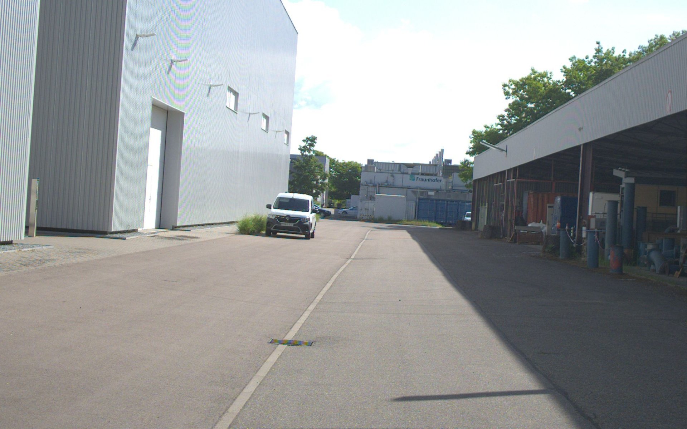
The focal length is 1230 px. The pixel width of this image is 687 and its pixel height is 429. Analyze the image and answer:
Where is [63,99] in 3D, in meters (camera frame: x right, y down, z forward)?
(-7.98, -3.15, 35.20)

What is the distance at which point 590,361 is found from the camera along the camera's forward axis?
12600 millimetres

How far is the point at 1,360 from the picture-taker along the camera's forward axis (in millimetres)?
10320

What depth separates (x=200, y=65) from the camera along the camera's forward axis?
46.3 m

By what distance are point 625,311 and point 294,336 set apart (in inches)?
286

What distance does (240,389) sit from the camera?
10.2 m

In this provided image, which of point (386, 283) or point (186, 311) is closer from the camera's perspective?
point (186, 311)

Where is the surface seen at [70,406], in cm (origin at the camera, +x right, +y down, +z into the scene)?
(-190, 137, 859)

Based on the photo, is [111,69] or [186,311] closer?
[186,311]

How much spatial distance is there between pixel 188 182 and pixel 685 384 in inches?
1425

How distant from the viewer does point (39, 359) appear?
1059 centimetres

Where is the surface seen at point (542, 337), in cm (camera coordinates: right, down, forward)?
(244, 153, 1484)

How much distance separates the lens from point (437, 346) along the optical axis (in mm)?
13572

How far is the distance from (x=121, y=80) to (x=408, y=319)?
20.3 meters

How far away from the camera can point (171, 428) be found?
26.9 ft

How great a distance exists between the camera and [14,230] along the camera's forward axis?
25.2m

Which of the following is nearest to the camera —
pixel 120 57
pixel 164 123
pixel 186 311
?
pixel 186 311

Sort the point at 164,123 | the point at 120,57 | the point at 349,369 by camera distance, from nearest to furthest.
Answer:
the point at 349,369
the point at 120,57
the point at 164,123

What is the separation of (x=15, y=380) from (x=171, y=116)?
3613cm

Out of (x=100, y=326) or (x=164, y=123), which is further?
(x=164, y=123)

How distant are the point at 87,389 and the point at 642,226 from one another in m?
30.2

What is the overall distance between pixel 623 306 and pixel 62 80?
20.1 m

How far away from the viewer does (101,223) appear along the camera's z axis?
35119mm
